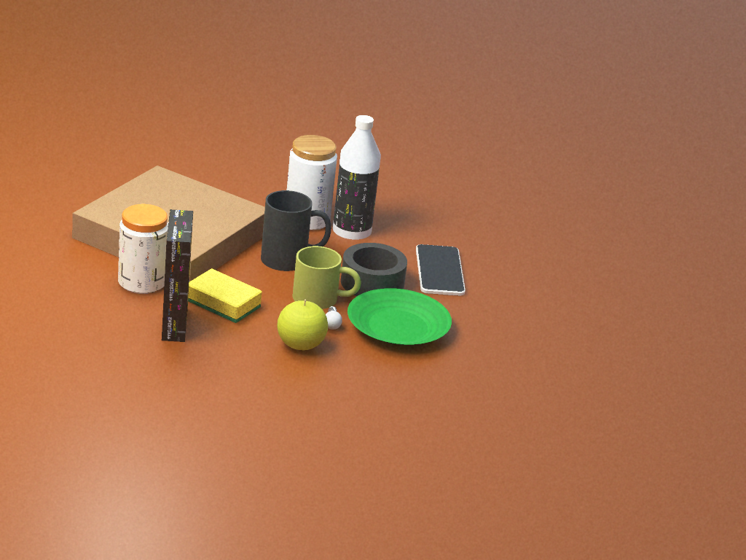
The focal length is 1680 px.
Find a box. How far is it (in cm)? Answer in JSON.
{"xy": [177, 275], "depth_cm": 254.2}
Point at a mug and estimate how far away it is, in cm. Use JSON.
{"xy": [320, 276], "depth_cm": 269.9}
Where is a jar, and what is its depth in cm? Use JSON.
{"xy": [313, 173], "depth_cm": 288.8}
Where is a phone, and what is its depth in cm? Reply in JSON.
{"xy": [440, 270], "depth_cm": 286.6}
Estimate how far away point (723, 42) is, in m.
3.944
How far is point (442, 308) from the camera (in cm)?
273.2
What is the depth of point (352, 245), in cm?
292.4
